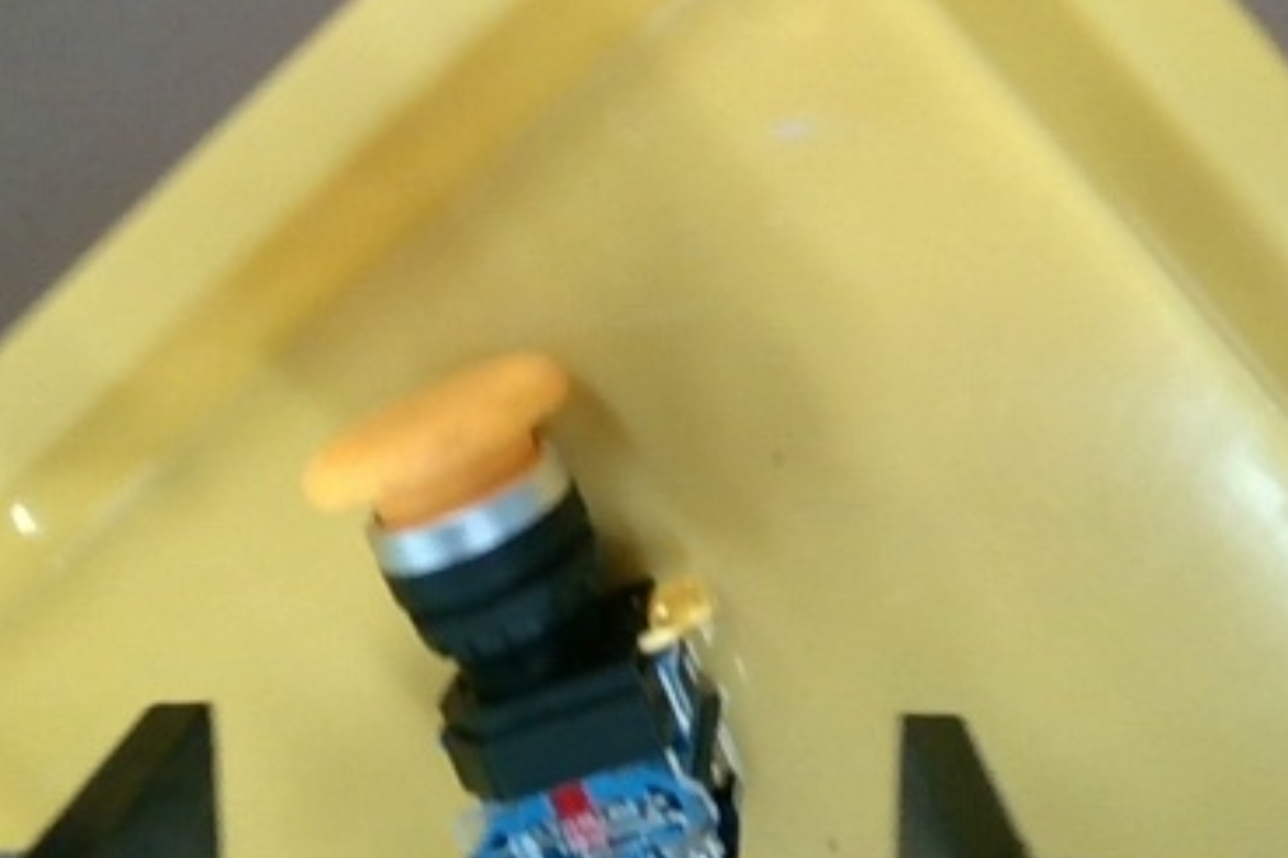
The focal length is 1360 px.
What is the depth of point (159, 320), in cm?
18.6
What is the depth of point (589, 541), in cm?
19.5
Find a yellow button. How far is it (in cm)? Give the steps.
Position in the image: (442, 450)
Opposite edges: (324, 507), (568, 385)
Apparent size = √((568 - 324)² + (507 - 385)²) = 273 px
Physical size ≈ 3.9 cm
Depth = focal length · physical size / apparent size = 1360 · 3.9 / 273 = 19.4 cm
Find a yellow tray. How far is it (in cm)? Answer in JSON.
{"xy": [1002, 330], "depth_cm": 19.9}
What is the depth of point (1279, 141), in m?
0.169
